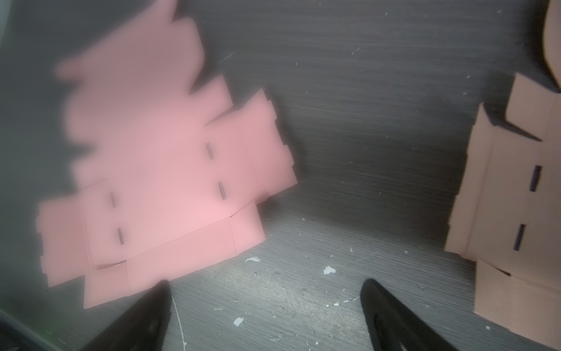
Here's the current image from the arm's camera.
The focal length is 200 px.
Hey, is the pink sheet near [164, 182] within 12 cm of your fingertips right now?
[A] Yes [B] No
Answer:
[B] No
